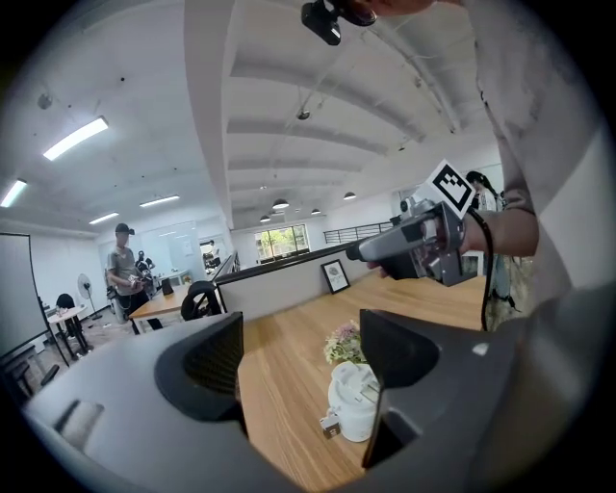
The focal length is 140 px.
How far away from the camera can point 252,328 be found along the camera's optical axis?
640 mm

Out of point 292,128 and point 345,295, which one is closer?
point 345,295

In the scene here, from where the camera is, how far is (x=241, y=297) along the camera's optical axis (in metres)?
0.72

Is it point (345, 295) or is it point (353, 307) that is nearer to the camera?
point (353, 307)

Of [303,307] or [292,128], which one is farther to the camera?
[292,128]

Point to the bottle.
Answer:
(351, 404)

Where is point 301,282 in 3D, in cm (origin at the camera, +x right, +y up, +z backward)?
(-2.5, -23.5, -87.6)

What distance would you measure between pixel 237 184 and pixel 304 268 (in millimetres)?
5447

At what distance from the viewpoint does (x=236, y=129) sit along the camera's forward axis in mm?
2499

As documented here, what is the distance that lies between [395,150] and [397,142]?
622 millimetres

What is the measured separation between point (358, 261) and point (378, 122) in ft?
14.12

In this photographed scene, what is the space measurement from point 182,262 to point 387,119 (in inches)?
285.55

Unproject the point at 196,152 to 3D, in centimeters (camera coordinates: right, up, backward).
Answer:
(-271.6, 229.5, -275.6)

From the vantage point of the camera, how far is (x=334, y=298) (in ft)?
2.70

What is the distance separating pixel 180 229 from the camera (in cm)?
405.7

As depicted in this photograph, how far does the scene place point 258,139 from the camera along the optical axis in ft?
10.17

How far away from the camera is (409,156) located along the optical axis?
4297 millimetres

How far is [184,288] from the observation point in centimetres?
156.9
